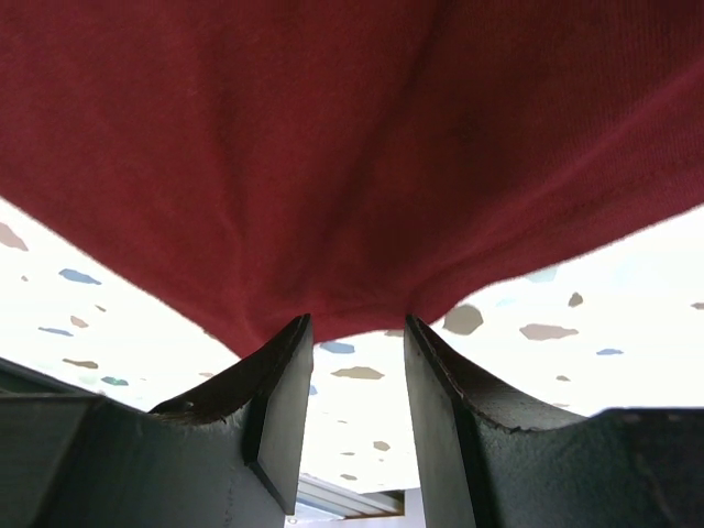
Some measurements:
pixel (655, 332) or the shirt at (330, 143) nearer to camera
The shirt at (330, 143)
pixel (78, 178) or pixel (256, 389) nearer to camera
Pixel (256, 389)
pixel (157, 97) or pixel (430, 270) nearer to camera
Pixel (157, 97)
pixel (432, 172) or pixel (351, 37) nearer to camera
Pixel (351, 37)
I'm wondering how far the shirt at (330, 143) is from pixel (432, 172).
Roughly 2.8 cm
